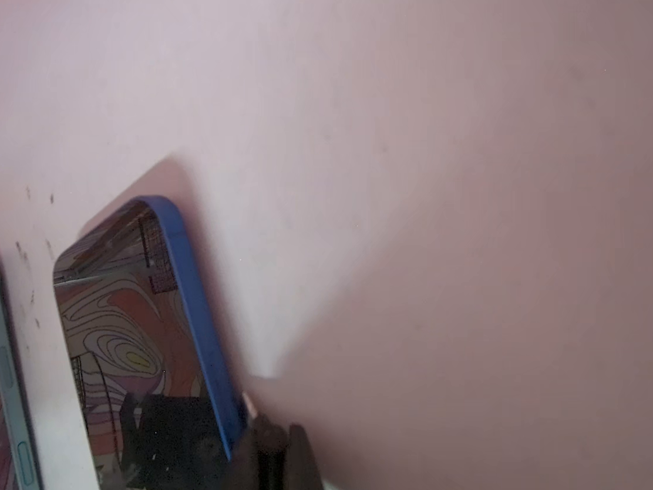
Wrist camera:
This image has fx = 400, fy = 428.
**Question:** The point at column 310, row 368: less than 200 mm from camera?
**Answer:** yes

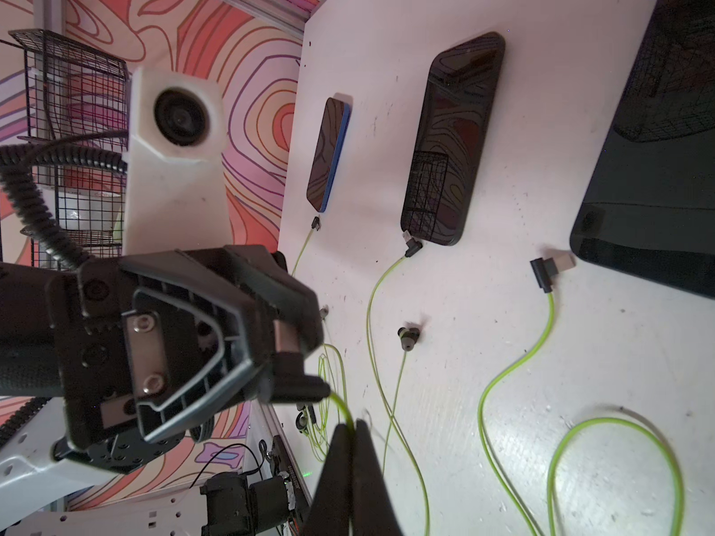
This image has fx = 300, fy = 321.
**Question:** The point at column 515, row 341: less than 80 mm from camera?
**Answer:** no

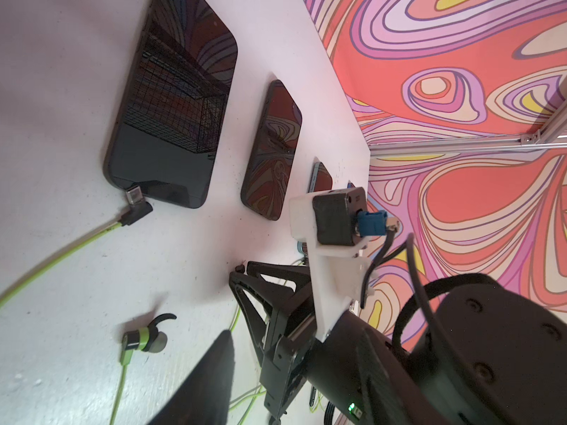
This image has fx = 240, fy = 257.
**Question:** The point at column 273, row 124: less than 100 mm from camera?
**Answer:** no

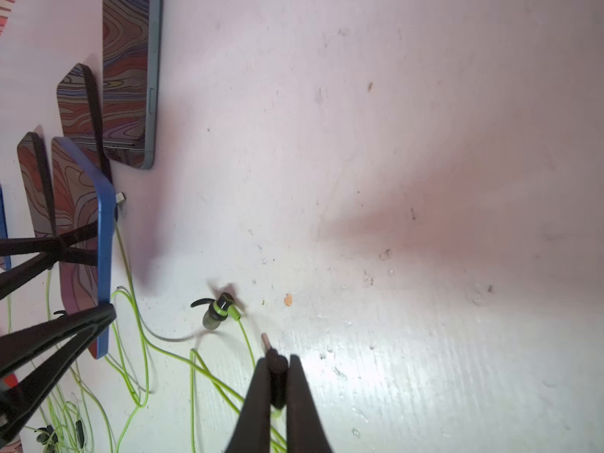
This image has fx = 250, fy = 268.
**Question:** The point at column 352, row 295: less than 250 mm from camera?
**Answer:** yes

